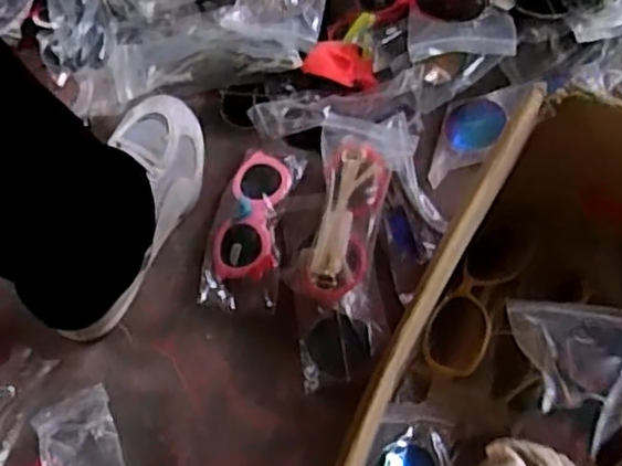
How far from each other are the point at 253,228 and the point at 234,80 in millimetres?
160

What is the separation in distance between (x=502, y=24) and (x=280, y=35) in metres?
0.21

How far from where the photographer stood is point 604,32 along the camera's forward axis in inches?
27.59

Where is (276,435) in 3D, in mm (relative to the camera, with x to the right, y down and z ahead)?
(-31, 182, 650)

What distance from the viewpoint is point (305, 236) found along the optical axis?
0.70 metres

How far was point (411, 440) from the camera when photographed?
0.55 meters

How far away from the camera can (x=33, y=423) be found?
2.091 ft

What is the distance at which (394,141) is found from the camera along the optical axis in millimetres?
676

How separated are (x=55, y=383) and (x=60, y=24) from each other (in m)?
0.36

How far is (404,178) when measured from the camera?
2.246ft

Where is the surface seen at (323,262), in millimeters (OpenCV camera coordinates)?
(11, 26, 655)

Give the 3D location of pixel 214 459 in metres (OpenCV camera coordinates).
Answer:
(-0.086, 0.204, 0.647)

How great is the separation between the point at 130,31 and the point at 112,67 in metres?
0.06

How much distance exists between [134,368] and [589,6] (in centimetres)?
54.9

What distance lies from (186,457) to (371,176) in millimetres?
305

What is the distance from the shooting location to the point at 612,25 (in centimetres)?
68.7

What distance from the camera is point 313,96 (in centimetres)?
70.7

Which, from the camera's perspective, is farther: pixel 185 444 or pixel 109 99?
pixel 109 99

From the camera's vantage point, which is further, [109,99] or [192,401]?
[109,99]

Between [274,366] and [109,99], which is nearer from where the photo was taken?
[274,366]

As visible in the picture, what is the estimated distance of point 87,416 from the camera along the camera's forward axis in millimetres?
633
